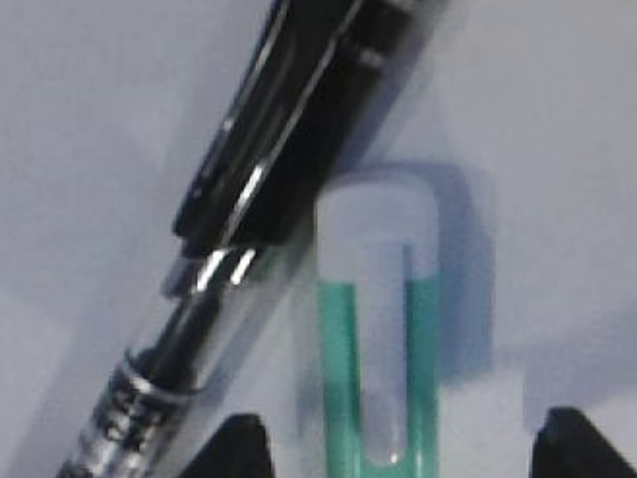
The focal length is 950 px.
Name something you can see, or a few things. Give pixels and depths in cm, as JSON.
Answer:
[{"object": "green pen", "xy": [380, 453], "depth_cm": 12.3}]

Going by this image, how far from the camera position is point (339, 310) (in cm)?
11.9

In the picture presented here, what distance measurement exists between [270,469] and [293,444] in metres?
0.025

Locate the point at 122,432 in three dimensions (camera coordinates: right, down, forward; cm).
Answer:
(-2.5, 2.5, 12.7)

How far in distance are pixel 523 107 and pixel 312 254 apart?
0.034 meters

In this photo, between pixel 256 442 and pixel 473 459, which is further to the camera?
pixel 473 459

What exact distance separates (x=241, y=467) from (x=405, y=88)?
0.168 ft

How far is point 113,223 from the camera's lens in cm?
12.8

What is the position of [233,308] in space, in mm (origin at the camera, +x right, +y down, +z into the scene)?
(-11, 9, 125)

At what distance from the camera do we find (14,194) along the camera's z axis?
0.418 ft

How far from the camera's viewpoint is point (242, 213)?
118 mm

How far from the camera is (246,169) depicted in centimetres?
11.7

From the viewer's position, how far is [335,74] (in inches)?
4.40

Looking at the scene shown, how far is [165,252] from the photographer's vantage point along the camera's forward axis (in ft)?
0.423

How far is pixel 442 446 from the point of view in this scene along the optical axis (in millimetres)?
136
